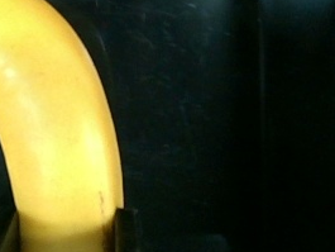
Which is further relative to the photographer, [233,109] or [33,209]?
[233,109]

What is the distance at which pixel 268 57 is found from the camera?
28.9 centimetres

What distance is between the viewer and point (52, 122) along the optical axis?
0.489 feet

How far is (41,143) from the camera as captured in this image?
5.88 inches

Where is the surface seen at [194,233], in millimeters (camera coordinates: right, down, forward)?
(15, 65, 314)

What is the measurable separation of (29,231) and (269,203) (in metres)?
0.187

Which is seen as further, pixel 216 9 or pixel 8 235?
pixel 216 9

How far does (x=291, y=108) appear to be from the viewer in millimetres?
269

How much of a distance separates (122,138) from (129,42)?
0.058m

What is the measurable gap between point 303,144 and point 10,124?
6.35 inches

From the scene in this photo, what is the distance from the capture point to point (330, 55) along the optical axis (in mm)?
226

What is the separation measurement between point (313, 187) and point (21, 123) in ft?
0.525

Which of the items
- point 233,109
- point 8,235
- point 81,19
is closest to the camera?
point 8,235

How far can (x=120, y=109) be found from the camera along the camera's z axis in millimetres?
291

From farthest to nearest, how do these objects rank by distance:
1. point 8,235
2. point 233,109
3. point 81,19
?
point 233,109 > point 81,19 > point 8,235

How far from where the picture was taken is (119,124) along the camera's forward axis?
11.54 inches

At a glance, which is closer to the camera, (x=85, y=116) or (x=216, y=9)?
(x=85, y=116)

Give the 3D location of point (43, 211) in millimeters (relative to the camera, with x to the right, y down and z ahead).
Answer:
(-39, 27, 153)

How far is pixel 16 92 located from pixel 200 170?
0.574 ft

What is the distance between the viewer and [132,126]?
0.294 m

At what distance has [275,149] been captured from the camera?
0.298 meters

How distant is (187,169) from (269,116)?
57 millimetres

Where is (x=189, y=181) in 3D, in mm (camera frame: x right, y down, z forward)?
(13, 33, 306)
